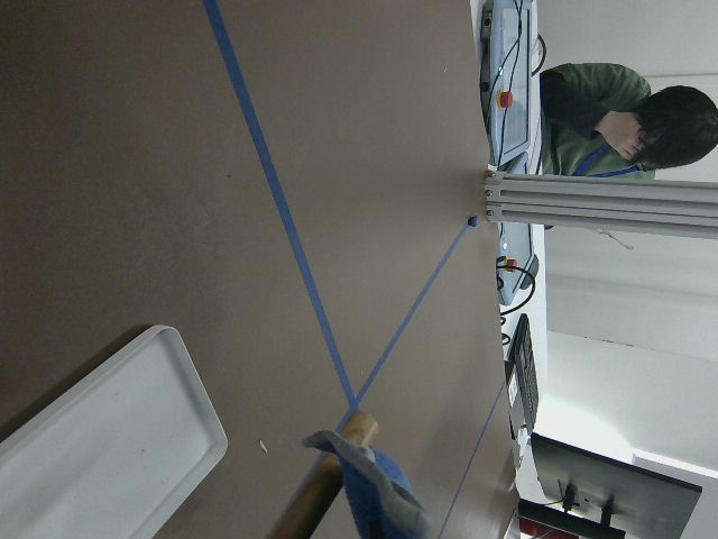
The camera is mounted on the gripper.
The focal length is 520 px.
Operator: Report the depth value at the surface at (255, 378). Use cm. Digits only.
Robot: 37.1
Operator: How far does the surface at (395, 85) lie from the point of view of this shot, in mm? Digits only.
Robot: 485
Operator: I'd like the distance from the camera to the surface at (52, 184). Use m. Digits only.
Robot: 0.234
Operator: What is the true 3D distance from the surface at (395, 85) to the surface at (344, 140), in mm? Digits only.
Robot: 99
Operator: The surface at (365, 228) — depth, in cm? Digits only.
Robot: 47.4
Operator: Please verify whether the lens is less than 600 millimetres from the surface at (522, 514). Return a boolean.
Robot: false
